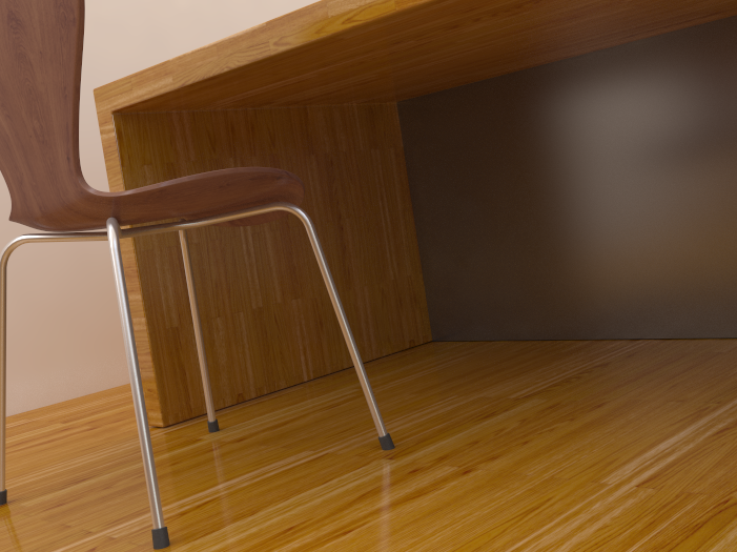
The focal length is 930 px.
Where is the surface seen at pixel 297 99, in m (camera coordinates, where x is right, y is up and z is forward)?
(-0.14, 0.34, 1.81)

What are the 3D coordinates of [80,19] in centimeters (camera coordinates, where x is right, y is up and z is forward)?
(-31, 28, 102)

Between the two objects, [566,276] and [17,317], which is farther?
[17,317]

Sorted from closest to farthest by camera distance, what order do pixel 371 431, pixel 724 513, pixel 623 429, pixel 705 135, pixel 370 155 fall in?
pixel 724 513 < pixel 623 429 < pixel 371 431 < pixel 705 135 < pixel 370 155

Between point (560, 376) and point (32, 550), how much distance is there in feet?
2.83

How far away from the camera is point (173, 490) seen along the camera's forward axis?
4.09 feet

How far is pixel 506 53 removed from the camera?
5.25 feet

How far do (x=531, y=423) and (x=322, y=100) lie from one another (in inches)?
34.6

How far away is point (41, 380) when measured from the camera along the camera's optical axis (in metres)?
2.11

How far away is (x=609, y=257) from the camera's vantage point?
1798 mm

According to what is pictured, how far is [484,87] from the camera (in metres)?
1.94

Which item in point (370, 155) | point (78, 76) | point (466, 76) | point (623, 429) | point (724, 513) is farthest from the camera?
point (370, 155)

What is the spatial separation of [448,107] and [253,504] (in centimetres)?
114

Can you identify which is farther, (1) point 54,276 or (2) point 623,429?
(1) point 54,276

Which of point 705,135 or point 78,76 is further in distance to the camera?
point 705,135

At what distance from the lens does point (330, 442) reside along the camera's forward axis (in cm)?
137

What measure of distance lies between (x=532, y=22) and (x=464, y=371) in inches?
27.0

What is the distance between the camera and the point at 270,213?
1.35 metres

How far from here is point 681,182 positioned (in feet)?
5.47

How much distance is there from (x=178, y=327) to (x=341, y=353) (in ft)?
1.31

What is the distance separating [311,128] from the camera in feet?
6.36

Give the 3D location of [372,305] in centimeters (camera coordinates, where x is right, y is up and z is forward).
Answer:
(1, -6, 203)

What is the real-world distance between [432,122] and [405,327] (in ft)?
1.52
